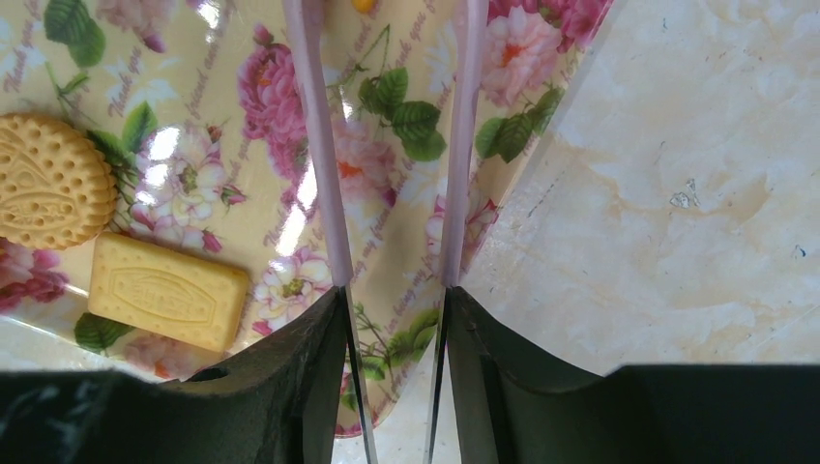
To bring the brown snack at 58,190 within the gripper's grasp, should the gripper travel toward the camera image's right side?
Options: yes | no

no

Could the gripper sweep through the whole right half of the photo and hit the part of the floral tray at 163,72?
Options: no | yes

no

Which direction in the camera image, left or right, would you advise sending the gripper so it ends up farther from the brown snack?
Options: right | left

right

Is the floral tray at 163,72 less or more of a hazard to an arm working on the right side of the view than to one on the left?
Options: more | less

less

